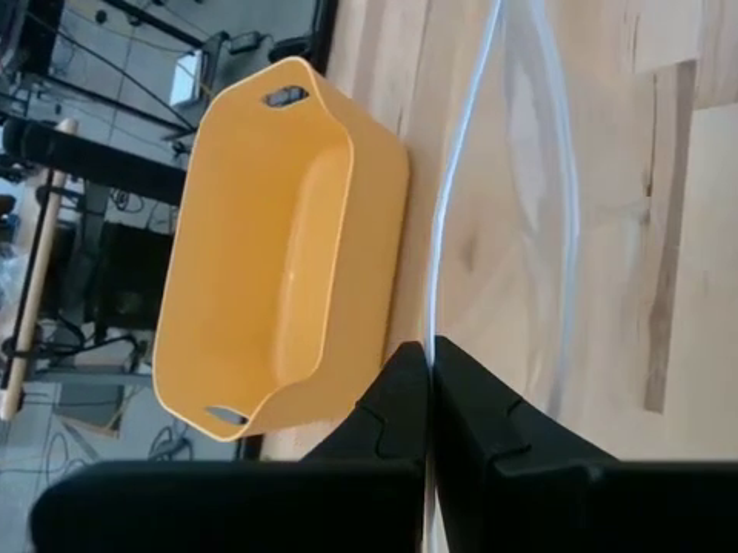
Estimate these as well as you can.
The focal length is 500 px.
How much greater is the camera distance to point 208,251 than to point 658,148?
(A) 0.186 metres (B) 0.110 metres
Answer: (A) 0.186 metres
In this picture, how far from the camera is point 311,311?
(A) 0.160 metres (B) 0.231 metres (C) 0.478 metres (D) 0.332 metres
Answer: (C) 0.478 metres
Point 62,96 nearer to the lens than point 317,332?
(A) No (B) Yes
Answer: (A) No
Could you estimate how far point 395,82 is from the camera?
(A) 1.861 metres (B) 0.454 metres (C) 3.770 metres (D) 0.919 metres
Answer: (B) 0.454 metres
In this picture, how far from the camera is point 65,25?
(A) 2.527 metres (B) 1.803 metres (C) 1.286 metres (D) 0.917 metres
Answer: (A) 2.527 metres
